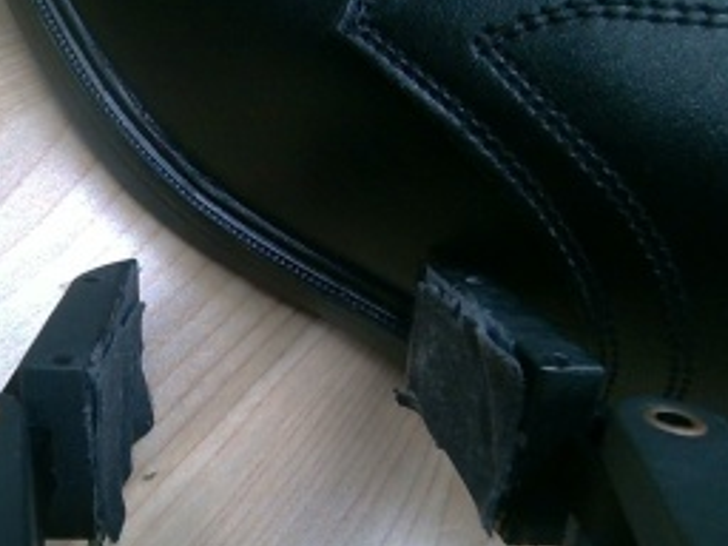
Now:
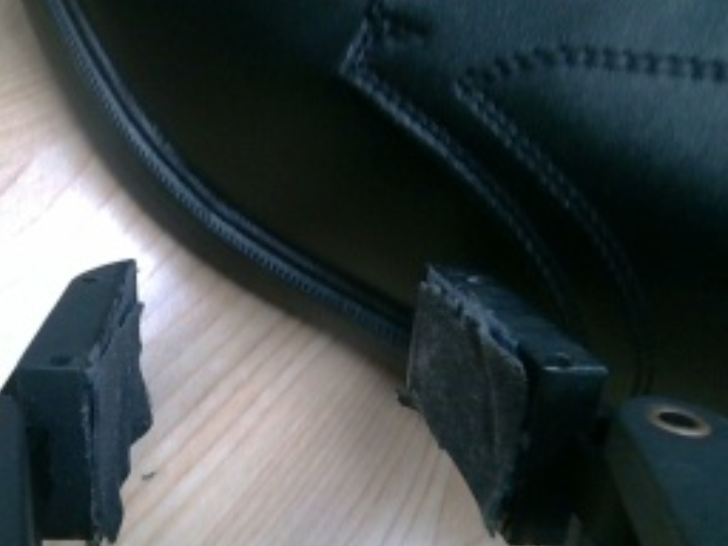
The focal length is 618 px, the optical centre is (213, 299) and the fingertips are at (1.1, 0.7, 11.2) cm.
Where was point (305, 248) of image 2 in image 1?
[300, 231]
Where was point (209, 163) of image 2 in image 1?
[193, 136]
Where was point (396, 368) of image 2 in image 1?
[397, 359]
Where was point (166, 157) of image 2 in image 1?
[146, 129]
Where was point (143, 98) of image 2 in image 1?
[118, 61]
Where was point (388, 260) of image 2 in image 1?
[390, 244]
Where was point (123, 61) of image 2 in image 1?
[95, 18]
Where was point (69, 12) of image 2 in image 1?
out of view
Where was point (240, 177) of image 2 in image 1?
[226, 152]
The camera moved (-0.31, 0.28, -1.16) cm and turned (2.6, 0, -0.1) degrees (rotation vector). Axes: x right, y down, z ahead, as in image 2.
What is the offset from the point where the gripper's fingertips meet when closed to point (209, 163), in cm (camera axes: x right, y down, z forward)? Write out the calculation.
Match in image 1: (193, 136)
Lens distortion: small
Without the rotation = (193, 136) rotated by (-2.6, 0, 0.1) degrees = (193, 166)
Shift in x = 193 − 209 = -16 px
Pixels from centre = 193 − 213 = -20 px
Depth = (focal length × move right − pixels from centre × move ahead) ÷ shift = (618 × (-0.31) − (-20) × (-1.16)) ÷ (-16) = (-191.58 − 23.2) ÷ (-16) = -214.78 ÷ (-16) = 13.4 cm
Right of the camera = (x − centre x) × depth ÷ focal length = (209 − 213) × 13.4 ÷ 618 = -0.1 cm
Down from the camera = (y − centre y) × depth ÷ focal length = (163 − 299) × 13.4 ÷ 618 = -2.9 cm
From the fingertips = (right, down, depth) − fingertips = (-0.1, -2.9, 13.4) − (1.1, 0.7, 11.2) = (-1.2, -3.6, 2.2) cm
Between the fingers? no
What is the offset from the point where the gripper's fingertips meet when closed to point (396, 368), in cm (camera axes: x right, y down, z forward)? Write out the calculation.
Match in image 1: (397, 359)
Lens distortion: small
Without the rotation = (397, 359) rotated by (-2.6, 0, 0.1) degrees = (398, 388)
Shift in y = 388 − 368 = 20 px
Pixels from centre = 388 − 299 = 89 px
Depth = (focal length × move down − pixels from centre × move ahead) ÷ shift = (618 × 0.28 − 89 × (-1.16)) ÷ 20 = (173.04 − (-103.24)) ÷ 20 = 276.28 ÷ 20 = 13.8 cm
Right of the camera = (x − centre x) × depth ÷ focal length = (396 − 213) × 13.8 ÷ 618 = 4.1 cm
Down from the camera = (y − centre y) × depth ÷ focal length = (368 − 299) × 13.8 ÷ 618 = 1.5 cm
From the fingertips = (right, down, depth) − fingertips = (4.1, 1.5, 13.8) − (1.1, 0.7, 11.2) = (3.0, 0.8, 2.6) cm
Between the fingers? no
